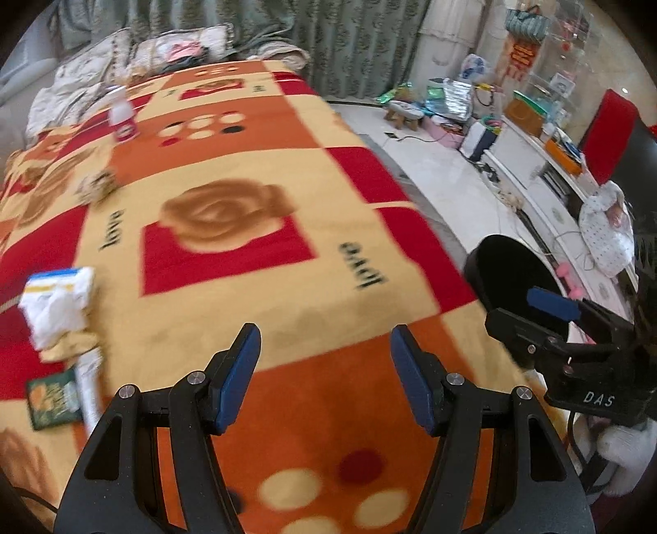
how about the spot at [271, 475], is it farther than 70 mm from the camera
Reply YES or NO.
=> YES.
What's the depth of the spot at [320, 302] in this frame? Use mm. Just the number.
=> 194
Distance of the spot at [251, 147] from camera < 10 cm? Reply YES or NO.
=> NO.
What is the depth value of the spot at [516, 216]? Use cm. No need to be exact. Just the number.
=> 123
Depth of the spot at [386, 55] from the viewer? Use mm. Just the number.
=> 1561
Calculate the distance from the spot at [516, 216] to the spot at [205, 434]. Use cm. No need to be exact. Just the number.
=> 174
